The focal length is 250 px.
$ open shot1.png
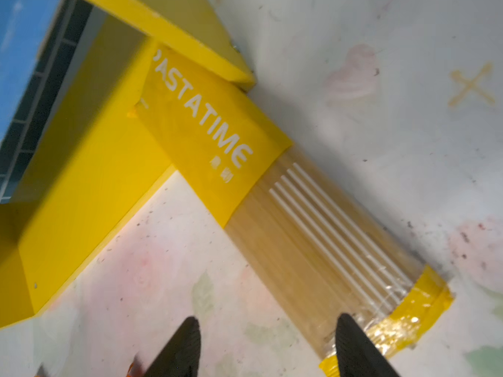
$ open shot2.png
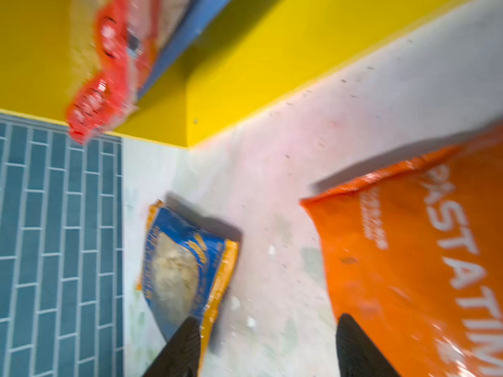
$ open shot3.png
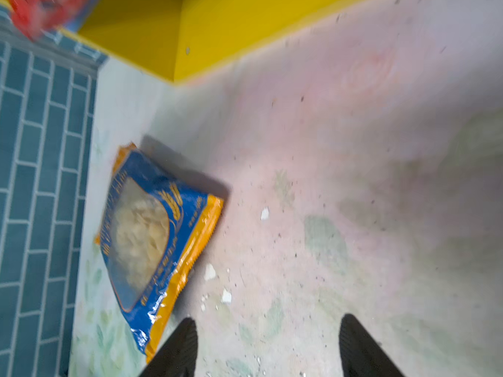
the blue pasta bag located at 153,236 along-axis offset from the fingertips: 0.183 m.
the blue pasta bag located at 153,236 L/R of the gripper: Left.
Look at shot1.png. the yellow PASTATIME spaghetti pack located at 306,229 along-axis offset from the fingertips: 0.063 m.
